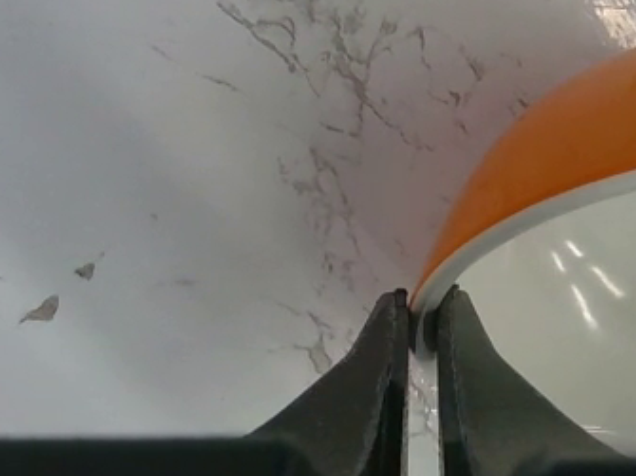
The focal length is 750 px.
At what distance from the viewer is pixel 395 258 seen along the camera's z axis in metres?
0.188

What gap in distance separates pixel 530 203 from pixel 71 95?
0.390ft

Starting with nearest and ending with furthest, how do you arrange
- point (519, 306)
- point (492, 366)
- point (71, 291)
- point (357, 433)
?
point (357, 433), point (492, 366), point (519, 306), point (71, 291)

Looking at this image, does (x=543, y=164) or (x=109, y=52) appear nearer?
(x=543, y=164)

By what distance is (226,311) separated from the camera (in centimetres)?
19.2

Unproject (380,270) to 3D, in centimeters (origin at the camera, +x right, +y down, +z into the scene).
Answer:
(1.6, 0.8, 18.8)

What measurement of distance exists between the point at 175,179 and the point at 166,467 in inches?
6.01

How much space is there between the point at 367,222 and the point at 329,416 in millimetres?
102

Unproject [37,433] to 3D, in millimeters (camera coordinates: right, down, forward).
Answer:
(-70, 49, 201)

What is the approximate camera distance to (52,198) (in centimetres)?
18.7

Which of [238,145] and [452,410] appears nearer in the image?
[452,410]

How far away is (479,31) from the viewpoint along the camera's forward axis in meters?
0.174

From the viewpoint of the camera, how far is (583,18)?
0.172 m

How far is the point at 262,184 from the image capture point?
18.4 cm

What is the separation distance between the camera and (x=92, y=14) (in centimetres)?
17.6

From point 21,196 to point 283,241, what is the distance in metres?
0.062

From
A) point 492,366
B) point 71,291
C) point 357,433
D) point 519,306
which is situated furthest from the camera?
point 71,291

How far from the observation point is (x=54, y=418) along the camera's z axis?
200mm

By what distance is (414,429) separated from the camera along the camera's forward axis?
8.2cm

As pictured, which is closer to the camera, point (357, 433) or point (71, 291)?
point (357, 433)

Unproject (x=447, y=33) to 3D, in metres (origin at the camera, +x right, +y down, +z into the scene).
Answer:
(0.031, -0.049, 0.174)

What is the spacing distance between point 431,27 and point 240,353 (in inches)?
3.70

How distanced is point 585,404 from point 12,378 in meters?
0.141
